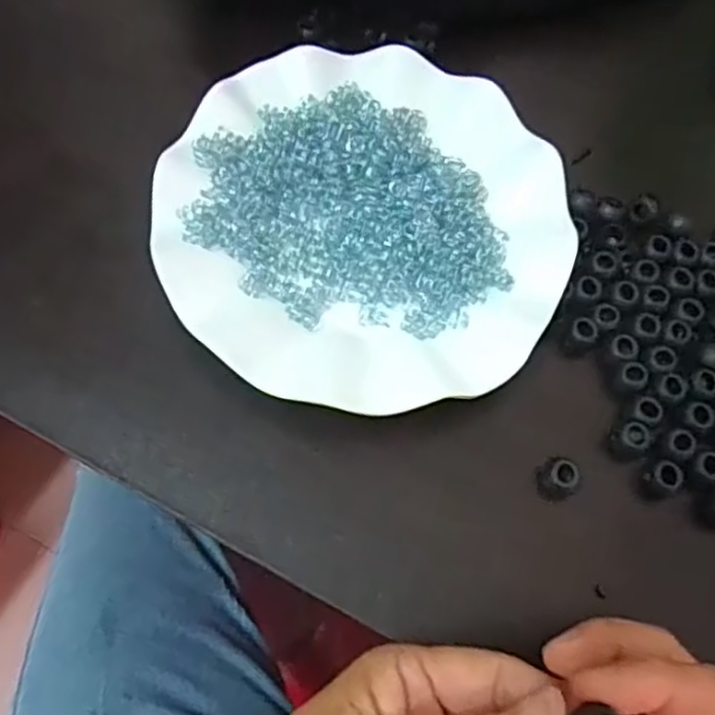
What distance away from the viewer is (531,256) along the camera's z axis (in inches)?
12.36

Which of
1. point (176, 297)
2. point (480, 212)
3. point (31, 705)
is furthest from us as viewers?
point (31, 705)

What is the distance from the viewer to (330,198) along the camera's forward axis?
0.322 meters

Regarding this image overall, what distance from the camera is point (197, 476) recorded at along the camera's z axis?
28.0cm

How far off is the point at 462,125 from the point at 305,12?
4.47 inches

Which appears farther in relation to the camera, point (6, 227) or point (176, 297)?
point (6, 227)

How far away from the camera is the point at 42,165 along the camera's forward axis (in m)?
0.331

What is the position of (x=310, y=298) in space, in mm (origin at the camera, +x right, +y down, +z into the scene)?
(-21, -27, 311)

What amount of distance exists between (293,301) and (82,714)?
0.289 meters

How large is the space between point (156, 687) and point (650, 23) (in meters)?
0.484

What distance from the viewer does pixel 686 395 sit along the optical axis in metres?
0.302

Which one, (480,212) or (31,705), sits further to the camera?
(31,705)

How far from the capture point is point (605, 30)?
38.6 centimetres

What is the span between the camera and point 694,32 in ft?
1.231

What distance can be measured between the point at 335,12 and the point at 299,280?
164 mm

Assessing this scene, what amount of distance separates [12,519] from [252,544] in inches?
32.25

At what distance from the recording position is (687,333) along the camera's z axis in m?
0.313

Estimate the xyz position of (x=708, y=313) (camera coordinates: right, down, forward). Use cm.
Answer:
(16.2, -2.0, 31.7)

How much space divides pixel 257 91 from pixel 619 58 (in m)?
0.208

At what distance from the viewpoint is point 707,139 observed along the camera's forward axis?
374mm

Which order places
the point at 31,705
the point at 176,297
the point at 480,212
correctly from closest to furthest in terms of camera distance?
the point at 176,297
the point at 480,212
the point at 31,705

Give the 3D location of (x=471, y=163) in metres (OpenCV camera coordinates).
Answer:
(0.055, -0.095, 0.335)

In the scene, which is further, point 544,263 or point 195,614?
point 195,614
